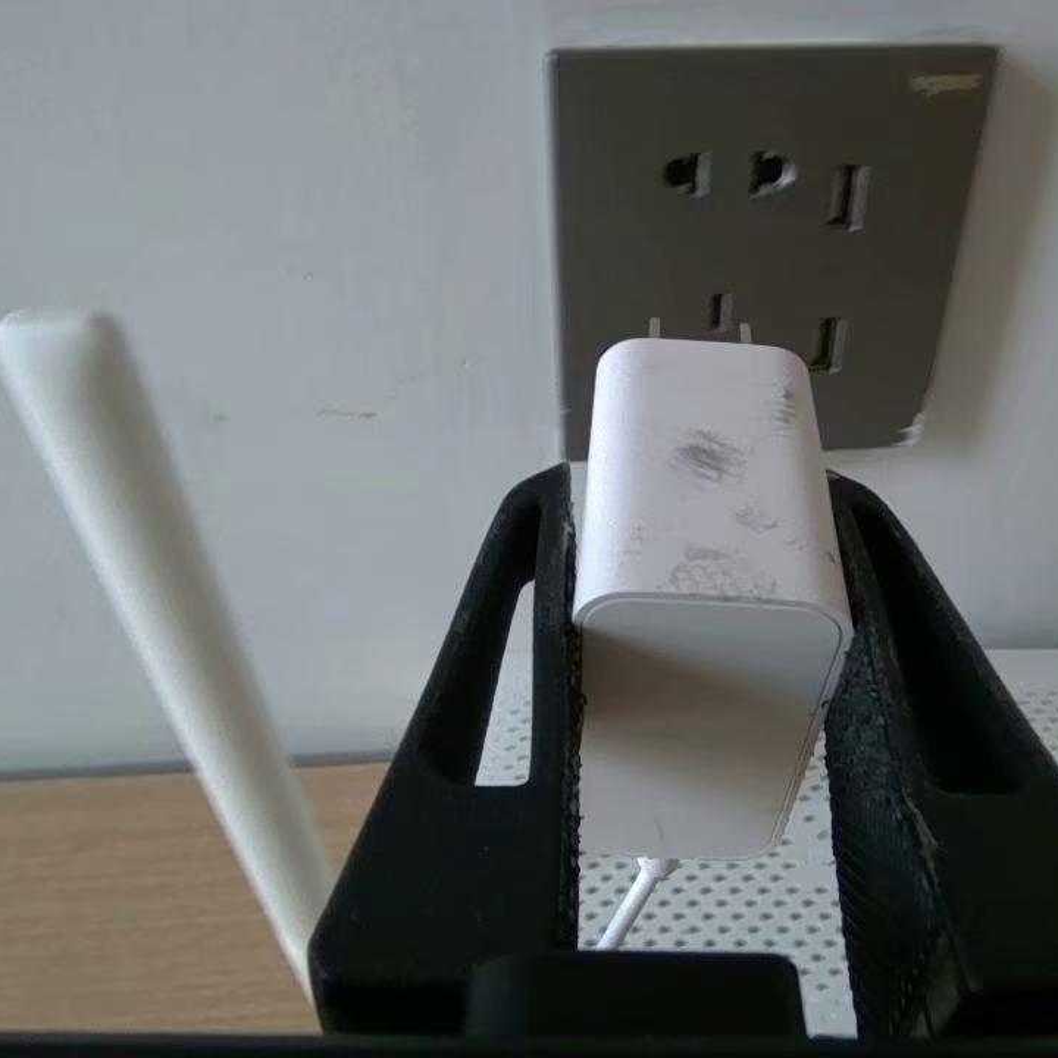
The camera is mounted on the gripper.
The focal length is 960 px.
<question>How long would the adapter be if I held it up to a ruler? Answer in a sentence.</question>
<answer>From one end to the other, the adapter is roughly 0.068 m.</answer>
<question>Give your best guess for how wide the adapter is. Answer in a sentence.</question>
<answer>To fit around the adapter, the fingers should spread 0.027 m.</answer>
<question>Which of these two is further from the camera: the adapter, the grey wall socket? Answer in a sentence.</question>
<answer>Comparing the grey wall socket and the adapter, the more distant object is the grey wall socket.</answer>
